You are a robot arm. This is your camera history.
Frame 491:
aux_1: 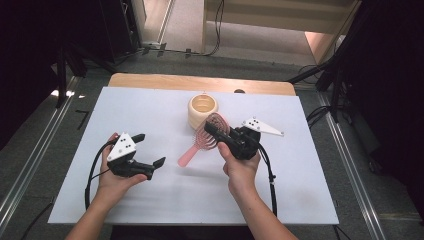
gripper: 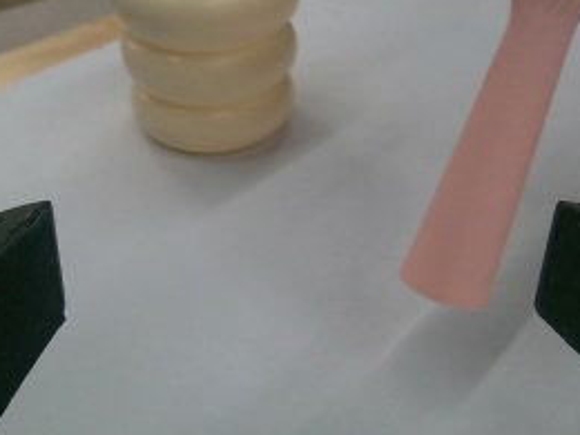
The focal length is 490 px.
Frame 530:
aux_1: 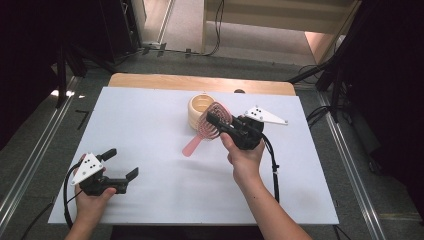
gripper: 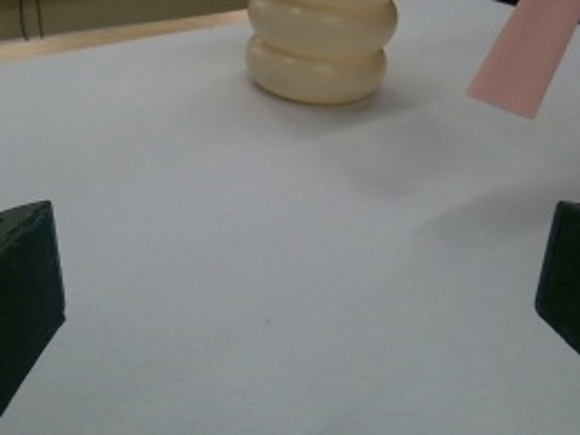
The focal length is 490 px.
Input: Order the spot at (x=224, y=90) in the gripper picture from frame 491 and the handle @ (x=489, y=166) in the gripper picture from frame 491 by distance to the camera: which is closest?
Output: The handle @ (x=489, y=166) in the gripper picture from frame 491.
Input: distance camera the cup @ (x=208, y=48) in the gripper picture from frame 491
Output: Approximately 24.1cm.
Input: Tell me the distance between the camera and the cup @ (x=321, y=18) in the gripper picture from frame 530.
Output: Approximately 30.1cm.
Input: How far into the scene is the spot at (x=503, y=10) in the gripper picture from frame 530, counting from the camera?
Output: Approximately 59.4cm.
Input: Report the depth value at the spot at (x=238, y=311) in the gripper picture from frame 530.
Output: Approximately 18.5cm.
